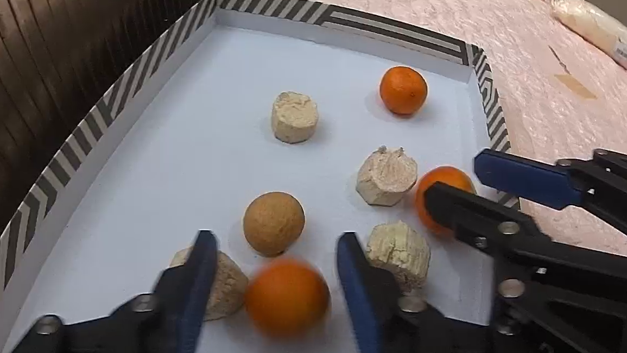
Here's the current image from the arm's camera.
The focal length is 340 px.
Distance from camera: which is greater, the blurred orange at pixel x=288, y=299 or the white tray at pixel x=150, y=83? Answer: the white tray
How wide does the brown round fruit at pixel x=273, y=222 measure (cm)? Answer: 2.9 cm
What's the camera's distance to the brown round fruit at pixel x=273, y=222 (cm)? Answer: 13.7 cm
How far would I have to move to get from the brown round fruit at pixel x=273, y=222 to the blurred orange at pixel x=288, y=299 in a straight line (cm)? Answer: 3.7 cm
